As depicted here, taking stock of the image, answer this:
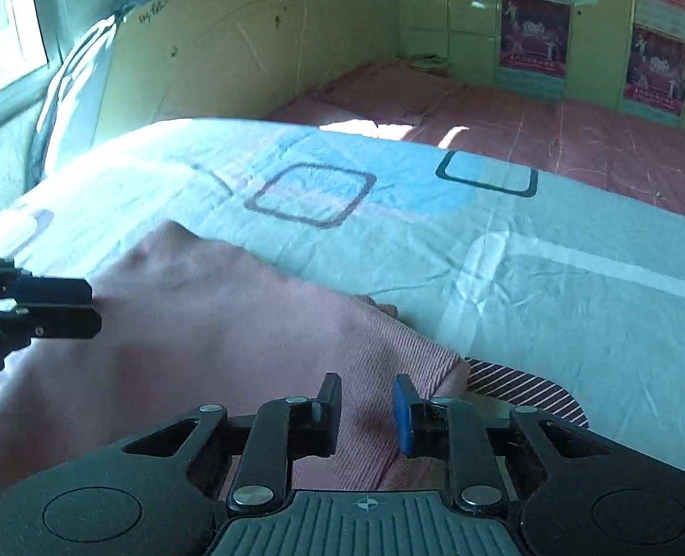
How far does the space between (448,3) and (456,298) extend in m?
2.19

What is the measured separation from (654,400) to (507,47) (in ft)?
7.14

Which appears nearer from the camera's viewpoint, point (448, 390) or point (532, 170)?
point (448, 390)

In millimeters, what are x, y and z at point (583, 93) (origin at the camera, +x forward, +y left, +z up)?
(1660, -1297, 1032)

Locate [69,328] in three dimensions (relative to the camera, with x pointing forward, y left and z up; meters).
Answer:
(0.180, 0.156, -0.027)

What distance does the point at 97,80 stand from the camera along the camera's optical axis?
0.64 metres

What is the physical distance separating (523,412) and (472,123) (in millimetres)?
1321

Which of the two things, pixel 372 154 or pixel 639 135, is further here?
pixel 639 135

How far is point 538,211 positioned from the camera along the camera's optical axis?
1.031 feet

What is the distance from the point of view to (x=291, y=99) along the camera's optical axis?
4.211 feet

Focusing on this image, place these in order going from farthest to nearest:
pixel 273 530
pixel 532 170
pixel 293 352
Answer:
pixel 532 170, pixel 293 352, pixel 273 530

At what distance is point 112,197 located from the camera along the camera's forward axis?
0.40 meters

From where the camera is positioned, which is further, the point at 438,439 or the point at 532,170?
the point at 532,170

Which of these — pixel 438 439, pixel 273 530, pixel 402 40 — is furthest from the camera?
pixel 402 40

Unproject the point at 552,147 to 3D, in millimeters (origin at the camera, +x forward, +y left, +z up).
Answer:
(1017, -636, 408)

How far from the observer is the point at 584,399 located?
17.9cm

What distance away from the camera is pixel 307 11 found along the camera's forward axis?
1176 millimetres

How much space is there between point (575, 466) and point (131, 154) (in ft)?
1.95

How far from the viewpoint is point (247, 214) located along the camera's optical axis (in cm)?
34.3

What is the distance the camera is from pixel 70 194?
42.0 centimetres

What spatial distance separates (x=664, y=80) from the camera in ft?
4.37

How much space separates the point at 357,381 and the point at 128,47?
92.0 centimetres

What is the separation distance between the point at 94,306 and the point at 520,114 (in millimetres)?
1501
